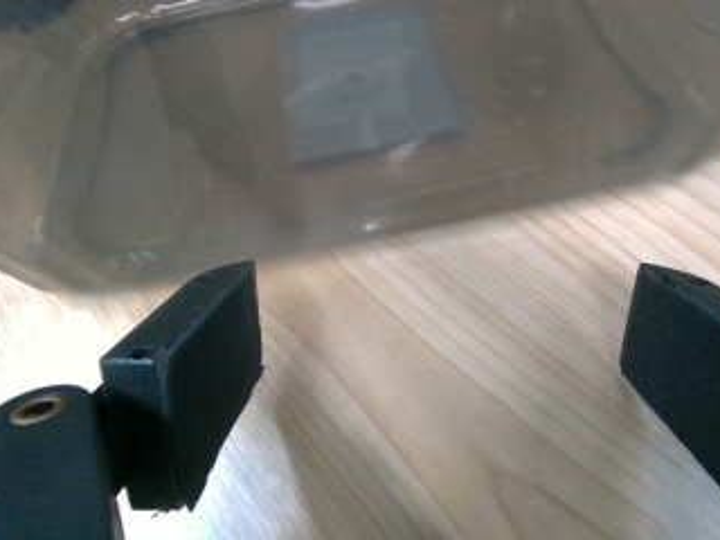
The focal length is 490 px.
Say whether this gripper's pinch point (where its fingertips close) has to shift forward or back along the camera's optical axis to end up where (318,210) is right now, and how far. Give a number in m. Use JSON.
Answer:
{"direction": "forward", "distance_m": 0.024}

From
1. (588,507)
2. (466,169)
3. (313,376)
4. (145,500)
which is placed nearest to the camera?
(145,500)

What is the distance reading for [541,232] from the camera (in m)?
0.122

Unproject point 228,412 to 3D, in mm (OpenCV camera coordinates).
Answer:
(-21, 23, 80)

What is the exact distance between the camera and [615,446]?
9.4cm

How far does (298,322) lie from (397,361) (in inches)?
1.03

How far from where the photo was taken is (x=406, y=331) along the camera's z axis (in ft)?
0.373

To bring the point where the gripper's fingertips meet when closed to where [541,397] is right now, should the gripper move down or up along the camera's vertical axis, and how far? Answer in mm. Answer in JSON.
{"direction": "down", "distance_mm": 21}

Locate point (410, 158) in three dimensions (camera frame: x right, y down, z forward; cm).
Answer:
(1.5, -3.2, 14.1)

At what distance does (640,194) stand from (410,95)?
0.074 meters

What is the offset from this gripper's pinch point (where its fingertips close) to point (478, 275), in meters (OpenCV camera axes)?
(0.013, -0.005, 0.007)

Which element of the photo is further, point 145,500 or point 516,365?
point 516,365

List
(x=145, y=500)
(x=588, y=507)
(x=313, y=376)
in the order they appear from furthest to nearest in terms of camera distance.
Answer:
(x=313, y=376) > (x=588, y=507) > (x=145, y=500)

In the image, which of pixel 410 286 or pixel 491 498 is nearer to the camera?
pixel 491 498

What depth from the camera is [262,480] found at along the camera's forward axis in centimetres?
10.2

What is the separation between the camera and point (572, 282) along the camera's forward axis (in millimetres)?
114

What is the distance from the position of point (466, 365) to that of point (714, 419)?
49 mm

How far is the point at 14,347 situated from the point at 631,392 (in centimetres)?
14.6

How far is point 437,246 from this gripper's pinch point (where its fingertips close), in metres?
0.018

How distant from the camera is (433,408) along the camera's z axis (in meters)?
0.104

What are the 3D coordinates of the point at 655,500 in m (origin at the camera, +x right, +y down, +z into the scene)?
(0.056, 0.044, 0.089)

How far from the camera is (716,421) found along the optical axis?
0.067 m

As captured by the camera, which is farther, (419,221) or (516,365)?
(419,221)

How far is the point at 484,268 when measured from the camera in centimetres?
11.9

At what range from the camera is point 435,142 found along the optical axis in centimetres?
14.2

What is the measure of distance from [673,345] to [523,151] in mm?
76
